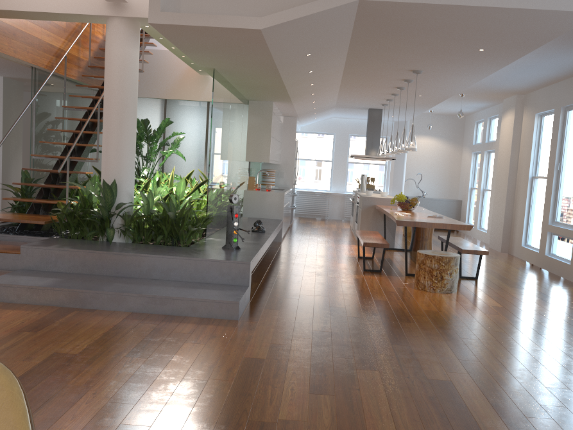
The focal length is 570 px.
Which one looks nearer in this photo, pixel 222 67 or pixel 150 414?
pixel 150 414

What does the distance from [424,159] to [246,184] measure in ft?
18.6

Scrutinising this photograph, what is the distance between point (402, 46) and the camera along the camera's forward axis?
5798mm

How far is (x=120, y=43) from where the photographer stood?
561 centimetres

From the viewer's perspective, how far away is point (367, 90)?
355 inches

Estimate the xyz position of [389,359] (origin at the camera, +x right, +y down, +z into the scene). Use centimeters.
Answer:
(68, 96, 376)

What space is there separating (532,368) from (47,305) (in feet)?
12.0

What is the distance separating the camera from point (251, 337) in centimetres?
408

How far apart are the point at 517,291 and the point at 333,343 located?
129 inches

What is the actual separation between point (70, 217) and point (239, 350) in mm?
2856

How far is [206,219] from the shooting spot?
6213 millimetres

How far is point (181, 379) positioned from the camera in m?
3.20

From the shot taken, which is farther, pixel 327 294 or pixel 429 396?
pixel 327 294

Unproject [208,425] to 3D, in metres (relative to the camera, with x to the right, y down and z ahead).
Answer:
(-0.36, 0.99, 2.66)

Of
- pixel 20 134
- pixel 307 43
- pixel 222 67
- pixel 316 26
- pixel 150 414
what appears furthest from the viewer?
pixel 20 134

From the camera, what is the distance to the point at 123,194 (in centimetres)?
576

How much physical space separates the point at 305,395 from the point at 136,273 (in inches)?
100

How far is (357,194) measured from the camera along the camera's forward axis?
10.9 meters

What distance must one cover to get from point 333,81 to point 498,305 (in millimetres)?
3994

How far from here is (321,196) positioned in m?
14.3

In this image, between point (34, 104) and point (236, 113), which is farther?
point (236, 113)

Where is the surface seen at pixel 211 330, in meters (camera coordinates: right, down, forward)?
(-0.55, 0.85, 4.19)

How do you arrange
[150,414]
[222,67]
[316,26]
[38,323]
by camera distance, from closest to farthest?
[150,414]
[38,323]
[316,26]
[222,67]
